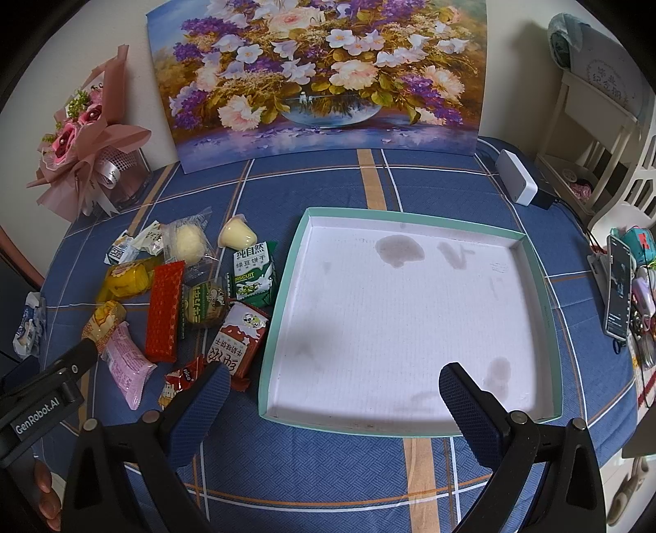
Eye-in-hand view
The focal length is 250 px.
**Can you measure the spot at pixel <327, 474> to the spot at pixel <419, 362>, in mm? No need to be exact.**
132 mm

**Tell me if the spot at pixel <354, 206> is farther away than the spot at pixel <242, 158>.**
No

**Camera distance of the spot at pixel <419, 362>, in mm? No need to be exact.**
218 mm

